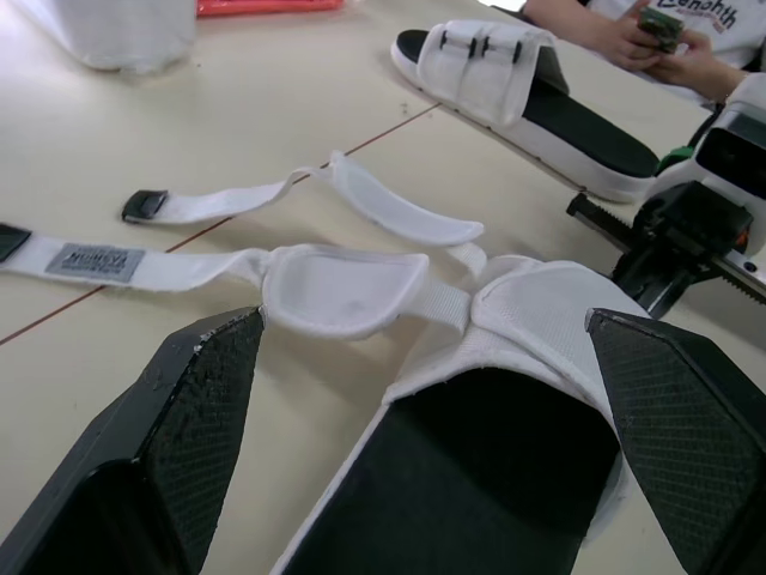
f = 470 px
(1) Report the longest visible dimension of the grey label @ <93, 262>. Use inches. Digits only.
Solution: 1.4
